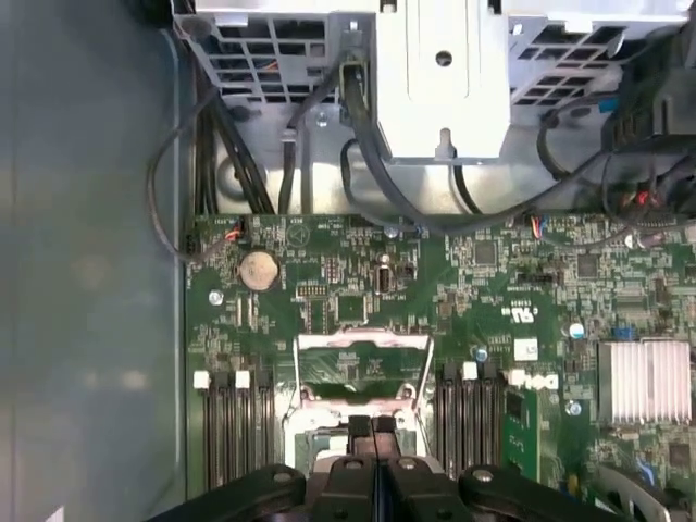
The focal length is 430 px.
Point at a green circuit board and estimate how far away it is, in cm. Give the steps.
Position in the image: (324, 288)
Edge pixels: (186, 356), (597, 356)
Span in the image = 597 - 186 = 411 px
Physical span ≈ 22.6 cm
Distance from the camera = focal length × physical span / span in the image = 430 × 22.6 / 411 = 23.6 cm
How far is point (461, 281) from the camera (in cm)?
23.7
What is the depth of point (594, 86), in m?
0.22
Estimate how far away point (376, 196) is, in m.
0.25
